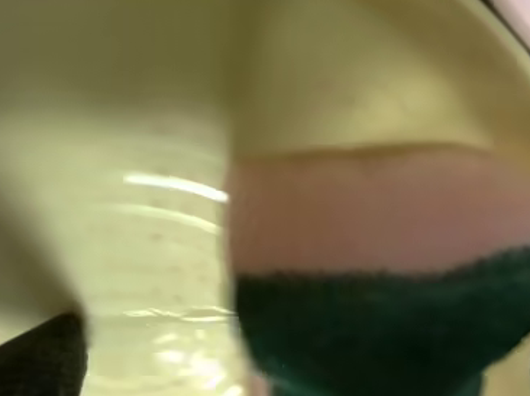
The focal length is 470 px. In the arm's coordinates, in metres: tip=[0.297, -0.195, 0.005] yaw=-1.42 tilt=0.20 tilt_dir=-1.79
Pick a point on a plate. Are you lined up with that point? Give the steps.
Plate: pixel (91, 51)
Spot straight below the gripper: (297, 307)
Offset right in the picture: about -0.031 m
Offset up in the picture: about 0.058 m
Picture right, in the arm's axes = (cos(yaw), sin(yaw)) = (cos(-1.42), sin(-1.42)) = (0.150, -0.989)
Picture up, in the arm's axes = (-sin(yaw), cos(yaw)) = (0.989, 0.150)
Move = offset right * picture right + offset up * picture up = -0.031 * (0.150, -0.989) + 0.058 * (0.989, 0.150) = (0.053, 0.039) m
Goal = tip + move = (0.297, -0.195) + (0.053, 0.039) = (0.350, -0.156) m
Length of the move = sqrt(0.053^2 + 0.039^2) = 0.066 m
Lined up (within 0.02 m)? 0.066 >= 0.02, so no
